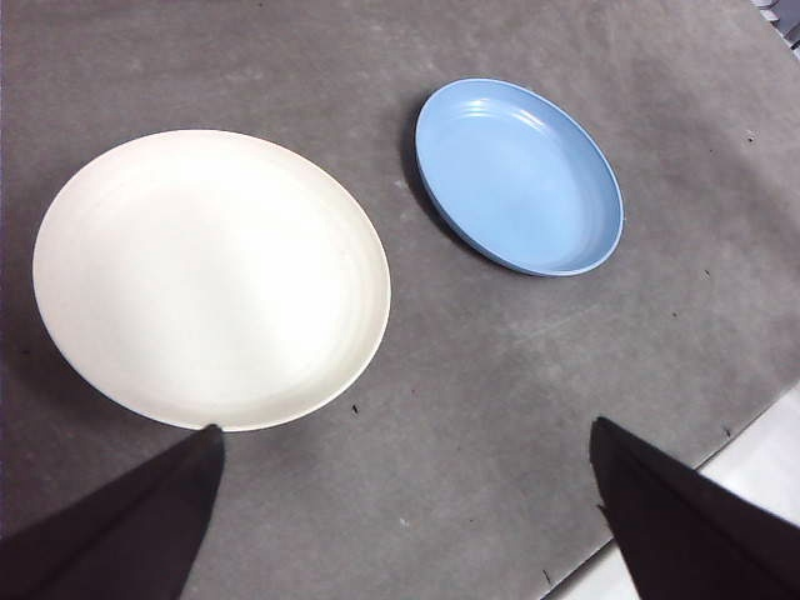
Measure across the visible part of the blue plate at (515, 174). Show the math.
True span ~ 20.0 cm
Edge pixels: (433, 94), (601, 262)
Apparent span = sqrt((601 - 433)**2 + (262 - 94)**2) = 238 px
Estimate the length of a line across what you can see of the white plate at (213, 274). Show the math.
True span ~ 20.2 cm
Edge pixels: (34, 280), (389, 280)
Apparent span = 389 - 34 = 355 px
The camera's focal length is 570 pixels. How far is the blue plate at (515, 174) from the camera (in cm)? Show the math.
Distance = focal length * true span / apparent span = 570 * 20.0 / 238 = 47.9 cm
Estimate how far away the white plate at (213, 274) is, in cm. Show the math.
Distance = focal length * true span / apparent span = 570 * 20.2 / 355 = 32.4 cm
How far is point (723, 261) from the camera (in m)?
0.57
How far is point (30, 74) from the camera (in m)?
0.37
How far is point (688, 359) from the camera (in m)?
0.49
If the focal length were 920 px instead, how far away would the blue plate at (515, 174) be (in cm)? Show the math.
Distance = focal length * true span / apparent span = 920 * 20.0 / 238 = 77.3 cm
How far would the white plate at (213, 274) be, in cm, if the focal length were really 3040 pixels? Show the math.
Distance = focal length * true span / apparent span = 3040 * 20.2 / 355 = 173.0 cm
